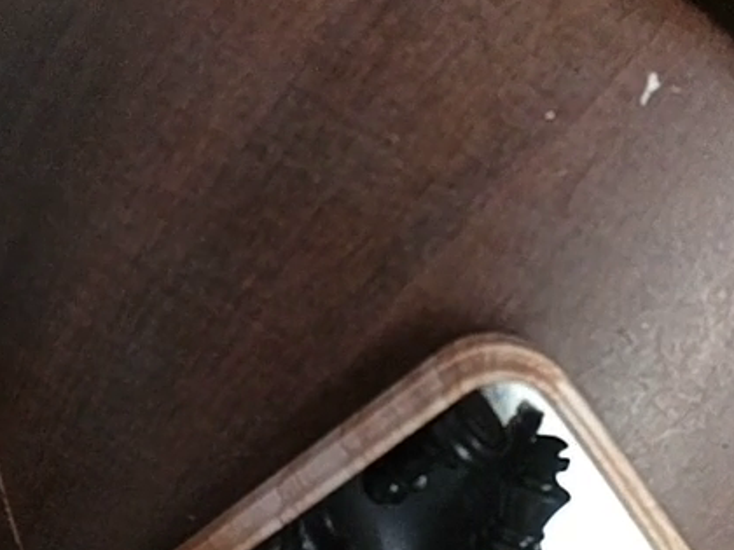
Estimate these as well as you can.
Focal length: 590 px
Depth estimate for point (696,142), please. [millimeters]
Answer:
Close to 85 mm.
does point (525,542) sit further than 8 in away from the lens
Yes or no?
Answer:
no
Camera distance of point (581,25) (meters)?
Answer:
Estimated at 0.085 m.
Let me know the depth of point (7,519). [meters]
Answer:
That's 0.105 m.
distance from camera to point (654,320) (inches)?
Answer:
Depth: 3.5 in.
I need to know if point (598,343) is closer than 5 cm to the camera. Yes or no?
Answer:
no
